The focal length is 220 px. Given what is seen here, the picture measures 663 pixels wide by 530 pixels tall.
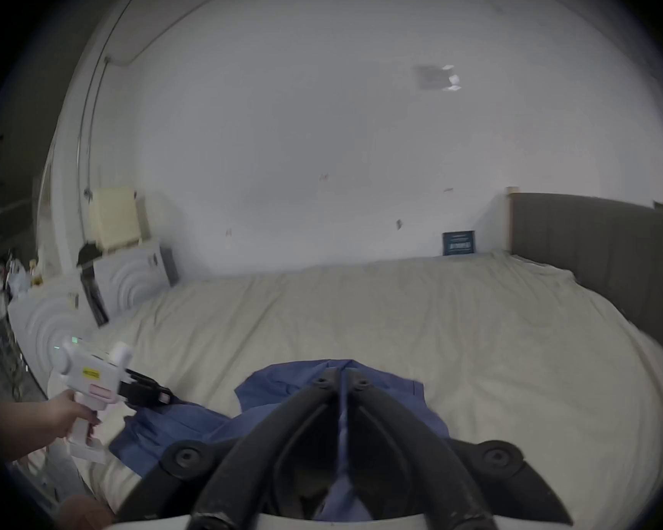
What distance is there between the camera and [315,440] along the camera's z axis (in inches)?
2.56

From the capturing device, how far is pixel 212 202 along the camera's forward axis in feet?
4.024

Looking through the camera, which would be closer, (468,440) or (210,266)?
(468,440)

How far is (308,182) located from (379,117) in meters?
0.495

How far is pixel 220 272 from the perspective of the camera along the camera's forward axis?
1.359m

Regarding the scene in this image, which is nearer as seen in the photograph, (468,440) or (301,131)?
(468,440)

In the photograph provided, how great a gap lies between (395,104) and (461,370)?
1.134 metres

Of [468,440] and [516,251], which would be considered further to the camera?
[516,251]

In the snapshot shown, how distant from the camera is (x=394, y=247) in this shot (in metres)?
1.069

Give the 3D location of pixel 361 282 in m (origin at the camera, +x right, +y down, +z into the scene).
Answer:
(0.114, 0.066, 0.825)

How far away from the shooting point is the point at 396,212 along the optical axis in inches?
40.17

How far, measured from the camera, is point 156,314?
756 millimetres

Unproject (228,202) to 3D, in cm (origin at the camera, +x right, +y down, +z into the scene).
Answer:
(-62.4, -38.3, 120.0)

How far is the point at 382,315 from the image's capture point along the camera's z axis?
0.567 meters

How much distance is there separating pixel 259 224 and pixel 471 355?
116.6 cm

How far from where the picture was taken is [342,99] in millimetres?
910

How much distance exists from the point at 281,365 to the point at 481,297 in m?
0.566

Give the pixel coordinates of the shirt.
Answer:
[277,386]
